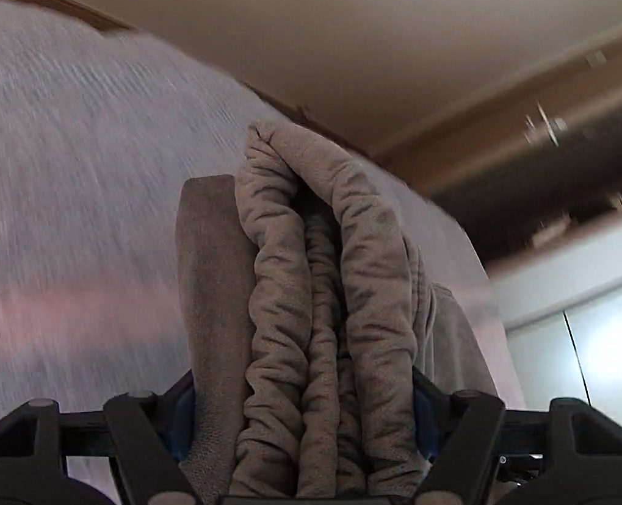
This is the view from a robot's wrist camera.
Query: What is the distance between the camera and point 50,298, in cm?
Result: around 23.4 cm
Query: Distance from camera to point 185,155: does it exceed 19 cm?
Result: yep
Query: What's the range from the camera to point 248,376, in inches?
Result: around 4.8 in
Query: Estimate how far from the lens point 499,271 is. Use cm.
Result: around 208.4 cm
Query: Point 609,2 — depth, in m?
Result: around 1.449 m
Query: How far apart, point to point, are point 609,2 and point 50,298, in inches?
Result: around 86.7 in
